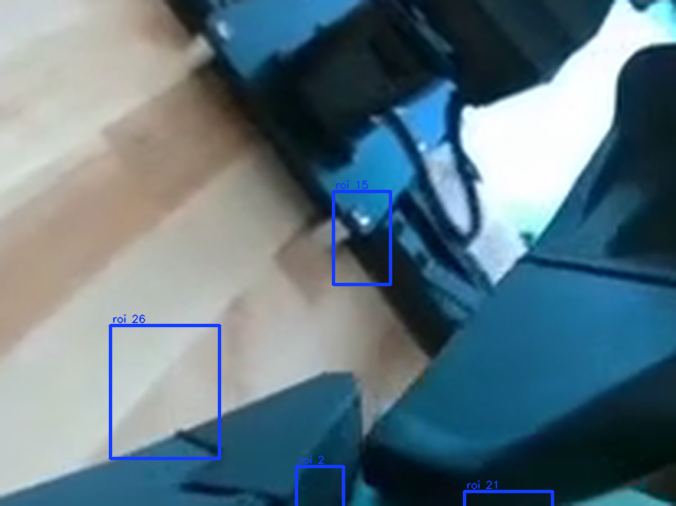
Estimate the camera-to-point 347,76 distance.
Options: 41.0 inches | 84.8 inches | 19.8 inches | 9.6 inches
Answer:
19.8 inches
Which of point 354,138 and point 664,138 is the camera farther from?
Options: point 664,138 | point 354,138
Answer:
point 354,138
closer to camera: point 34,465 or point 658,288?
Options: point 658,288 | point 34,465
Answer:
point 658,288
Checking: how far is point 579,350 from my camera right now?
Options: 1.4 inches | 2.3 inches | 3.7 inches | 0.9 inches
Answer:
3.7 inches
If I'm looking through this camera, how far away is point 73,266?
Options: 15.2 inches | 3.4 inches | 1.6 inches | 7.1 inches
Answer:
15.2 inches
